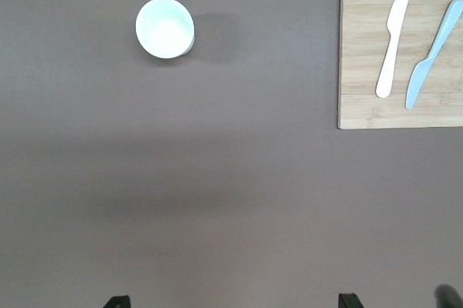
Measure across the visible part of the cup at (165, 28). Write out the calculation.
Actual size ≈ 7.7 cm
Opposite edges: (136, 28), (193, 28)
Size in pixels = 193 - 136 = 57 px
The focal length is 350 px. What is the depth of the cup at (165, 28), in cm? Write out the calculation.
Distance from the camera = focal length * actual size / size in pixels = 350 * 7.7 / 57 = 47.3 cm
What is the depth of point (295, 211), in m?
0.610
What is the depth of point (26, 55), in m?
0.546
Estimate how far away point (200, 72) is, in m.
0.556
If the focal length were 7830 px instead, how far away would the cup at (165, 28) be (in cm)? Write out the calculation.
Distance from the camera = focal length * actual size / size in pixels = 7830 * 7.7 / 57 = 1057.7 cm
